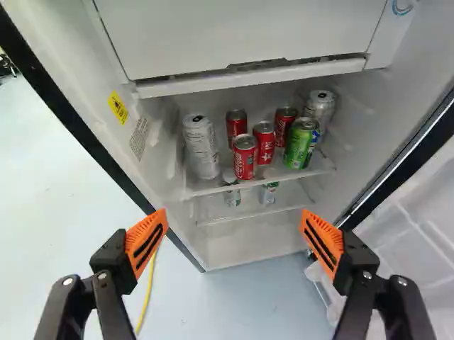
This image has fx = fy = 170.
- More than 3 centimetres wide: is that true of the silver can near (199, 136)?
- Yes.
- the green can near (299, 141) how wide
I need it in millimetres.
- Roughly 52 millimetres.
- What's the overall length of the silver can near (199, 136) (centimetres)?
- Roughly 15.5 centimetres.
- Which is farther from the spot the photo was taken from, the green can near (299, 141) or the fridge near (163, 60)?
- The green can.
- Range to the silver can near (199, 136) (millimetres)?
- Roughly 337 millimetres.
